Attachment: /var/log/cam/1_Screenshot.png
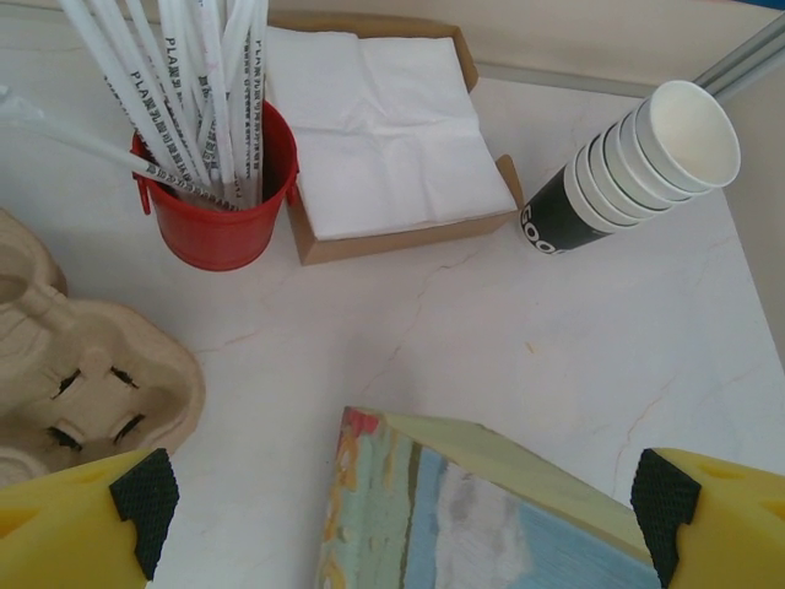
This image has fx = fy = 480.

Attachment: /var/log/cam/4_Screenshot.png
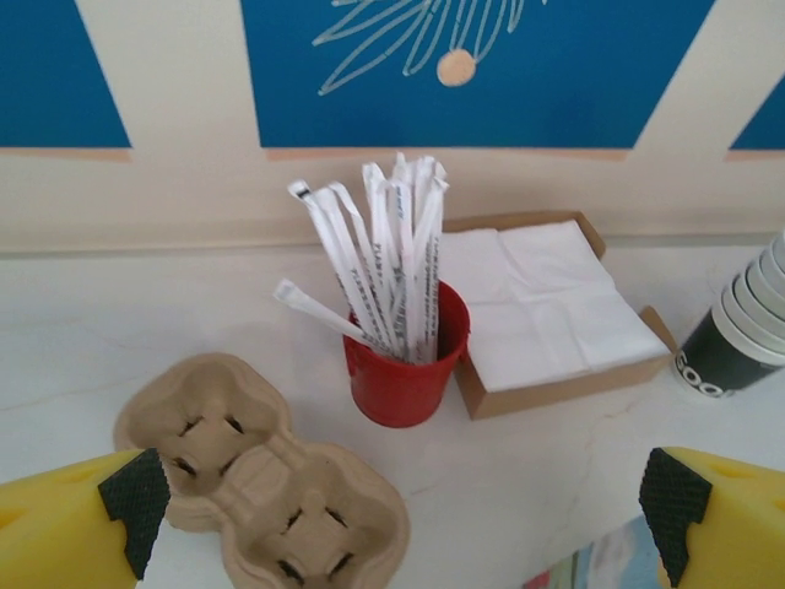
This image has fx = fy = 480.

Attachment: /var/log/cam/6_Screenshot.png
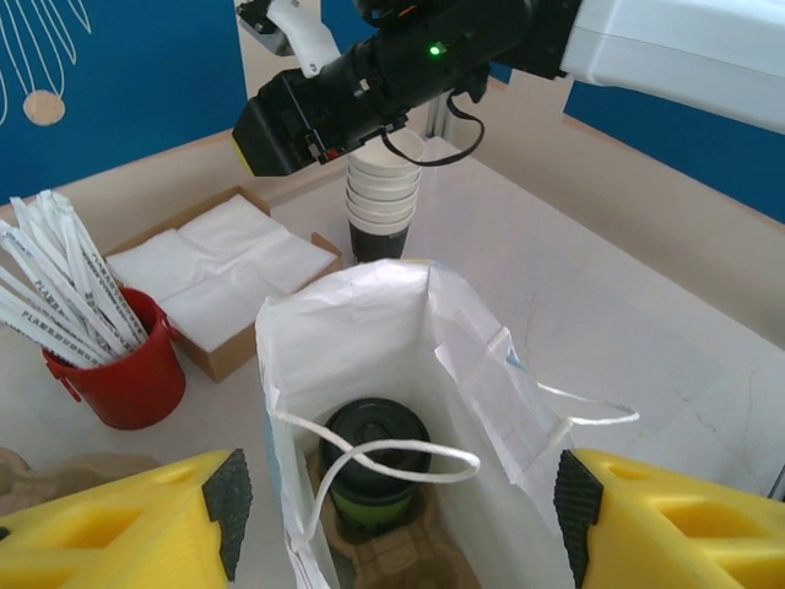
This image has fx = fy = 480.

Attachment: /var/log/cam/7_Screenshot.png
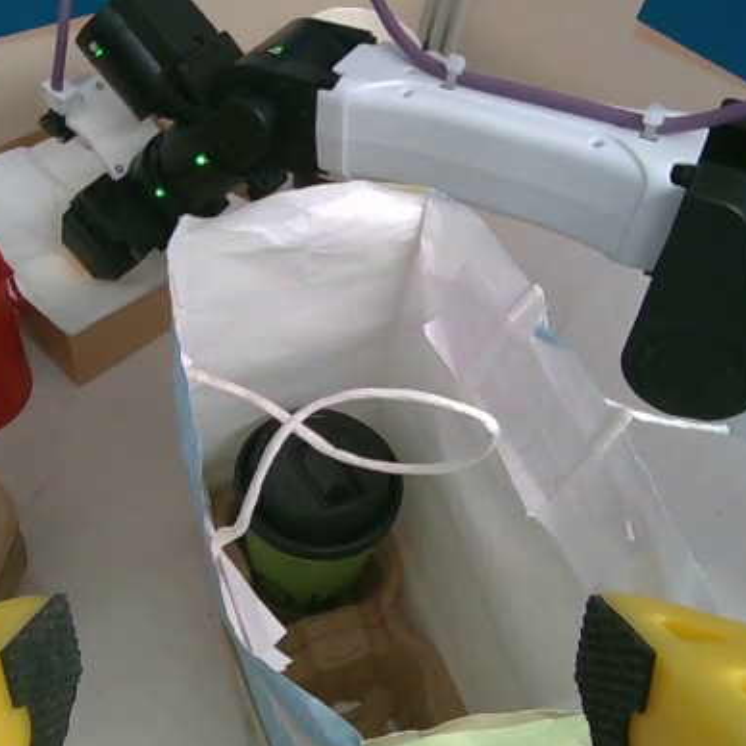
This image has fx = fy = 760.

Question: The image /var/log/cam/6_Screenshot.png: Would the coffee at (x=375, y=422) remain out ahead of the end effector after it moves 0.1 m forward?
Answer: yes

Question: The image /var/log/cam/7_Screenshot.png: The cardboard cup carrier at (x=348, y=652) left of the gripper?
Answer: no

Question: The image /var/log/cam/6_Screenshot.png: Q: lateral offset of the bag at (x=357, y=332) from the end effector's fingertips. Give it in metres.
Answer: 0.029 m left

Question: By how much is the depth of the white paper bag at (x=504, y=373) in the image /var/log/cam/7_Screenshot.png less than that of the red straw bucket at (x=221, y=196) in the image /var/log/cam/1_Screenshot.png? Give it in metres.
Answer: 0.047 m

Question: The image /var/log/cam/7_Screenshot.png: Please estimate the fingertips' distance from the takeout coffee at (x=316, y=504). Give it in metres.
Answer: 0.282 m

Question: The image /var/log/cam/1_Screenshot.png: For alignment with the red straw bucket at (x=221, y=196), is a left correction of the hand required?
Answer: yes

